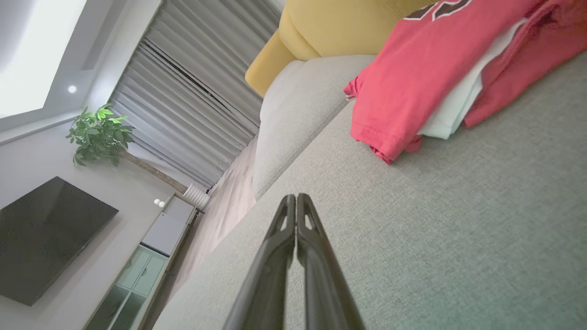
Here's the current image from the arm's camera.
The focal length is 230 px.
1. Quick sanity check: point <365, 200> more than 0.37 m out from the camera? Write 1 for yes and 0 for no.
0
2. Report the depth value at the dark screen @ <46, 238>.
Roughly 1.84 m.
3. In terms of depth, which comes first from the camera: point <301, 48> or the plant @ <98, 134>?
Going with point <301, 48>.
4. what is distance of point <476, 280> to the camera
Its depth is about 0.12 m.
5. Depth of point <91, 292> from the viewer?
The camera is 1.89 m from point <91, 292>.
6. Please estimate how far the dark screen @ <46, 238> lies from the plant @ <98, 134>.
Around 1.42 m.
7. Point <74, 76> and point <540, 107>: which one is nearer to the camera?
Should be point <540, 107>.
